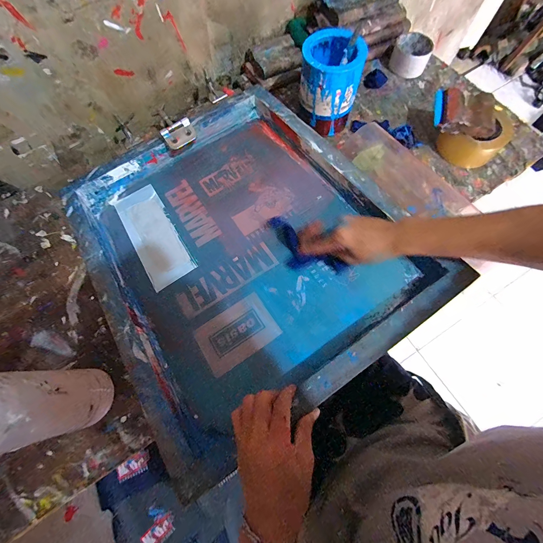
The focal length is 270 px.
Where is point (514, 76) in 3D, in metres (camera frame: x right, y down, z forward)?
(1.365, -1.096, 1.503)

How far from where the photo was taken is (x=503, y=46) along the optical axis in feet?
4.797

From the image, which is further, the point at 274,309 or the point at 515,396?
the point at 515,396

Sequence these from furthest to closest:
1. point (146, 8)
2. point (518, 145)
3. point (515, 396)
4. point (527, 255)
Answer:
1. point (515, 396)
2. point (518, 145)
3. point (146, 8)
4. point (527, 255)

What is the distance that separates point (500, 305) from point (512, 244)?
997mm

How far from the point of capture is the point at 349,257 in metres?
0.389

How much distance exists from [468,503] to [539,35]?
216.7cm

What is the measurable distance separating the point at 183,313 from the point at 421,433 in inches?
15.97

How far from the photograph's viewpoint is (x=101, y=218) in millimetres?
504

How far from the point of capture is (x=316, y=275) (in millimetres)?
427

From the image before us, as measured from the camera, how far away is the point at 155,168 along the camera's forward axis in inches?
21.59

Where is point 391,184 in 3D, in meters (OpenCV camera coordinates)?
(0.236, -0.173, 0.528)

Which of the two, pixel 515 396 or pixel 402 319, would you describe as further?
pixel 515 396

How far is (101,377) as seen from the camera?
1.354 feet

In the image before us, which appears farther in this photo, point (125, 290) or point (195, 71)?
point (195, 71)

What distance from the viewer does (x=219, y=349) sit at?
1.267 feet

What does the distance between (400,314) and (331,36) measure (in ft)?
1.633

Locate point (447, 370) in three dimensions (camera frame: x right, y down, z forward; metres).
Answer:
(0.692, 0.389, 1.053)

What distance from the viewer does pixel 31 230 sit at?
52.6cm

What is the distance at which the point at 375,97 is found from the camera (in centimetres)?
60.4

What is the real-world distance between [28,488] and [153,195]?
49.3 centimetres

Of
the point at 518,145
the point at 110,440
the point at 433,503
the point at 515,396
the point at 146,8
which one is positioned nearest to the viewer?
the point at 433,503

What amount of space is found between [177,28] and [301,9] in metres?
0.293
